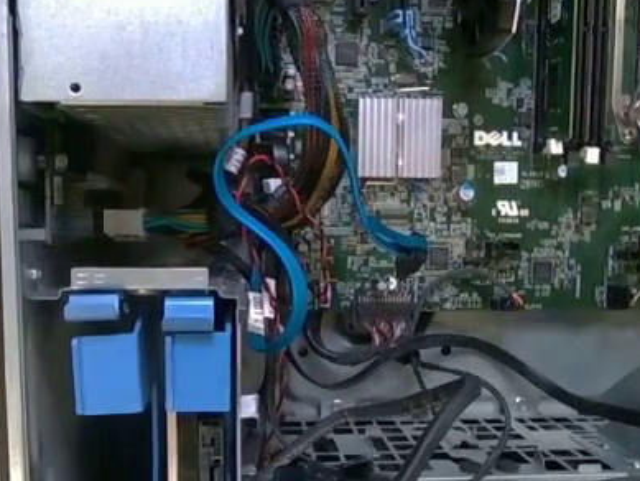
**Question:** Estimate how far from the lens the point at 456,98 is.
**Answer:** About 0.358 metres.

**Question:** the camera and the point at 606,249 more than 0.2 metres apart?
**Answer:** Yep

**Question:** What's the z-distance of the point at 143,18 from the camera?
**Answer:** Looks like 0.195 metres.

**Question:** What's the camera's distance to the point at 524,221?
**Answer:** Maybe 0.366 metres.

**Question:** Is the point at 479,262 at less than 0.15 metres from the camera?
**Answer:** Nope

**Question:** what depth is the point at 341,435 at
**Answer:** The depth is 0.334 metres.

